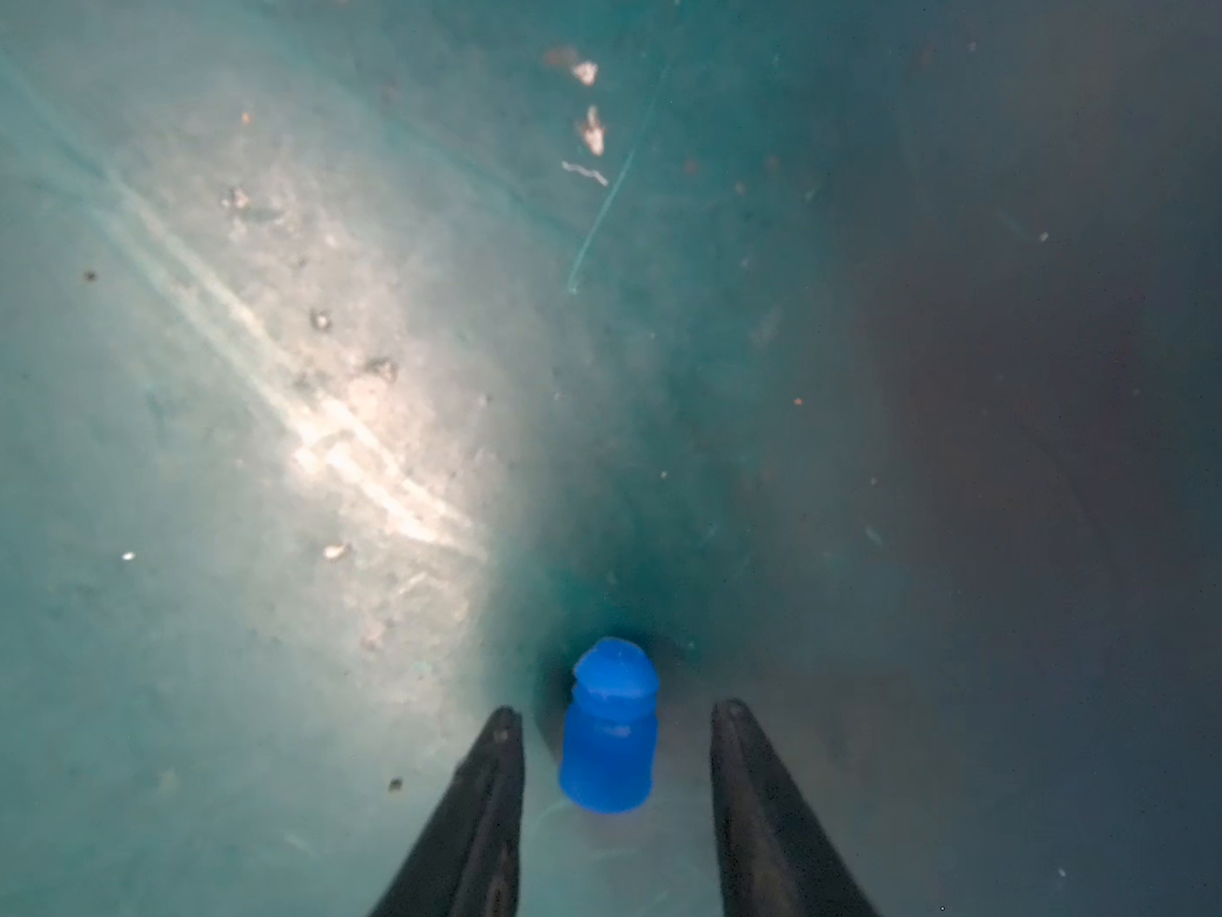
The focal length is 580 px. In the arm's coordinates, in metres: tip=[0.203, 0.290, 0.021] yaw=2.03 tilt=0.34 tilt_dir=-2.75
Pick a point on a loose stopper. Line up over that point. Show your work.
Loose stopper: pixel (606, 731)
Spot straight below the gripper: (608, 746)
Error right in the picture ≈ 0.000 m
Error up in the picture ≈ 0.004 m
Picture right, in the arm's axes = (cos(yaw), sin(yaw)) = (cos(2.03), sin(2.03)) = (-0.443, 0.896)
Picture up, in the arm's axes = (-sin(yaw), cos(yaw)) = (-0.896, -0.443)
Move = error right × picture right + error up × picture up = 0.000 × (-0.443, 0.896) + 0.004 × (-0.896, -0.443) = (-0.004, -0.002) m
Goal = tip + move = (0.203, 0.290) + (-0.004, -0.002) = (0.199, 0.288) m
Distance to move = √((-0.004)² + (-0.002)²) = 0.004 m
Lined up already (within 0.02 m)? 0.004 < 0.02, so yes
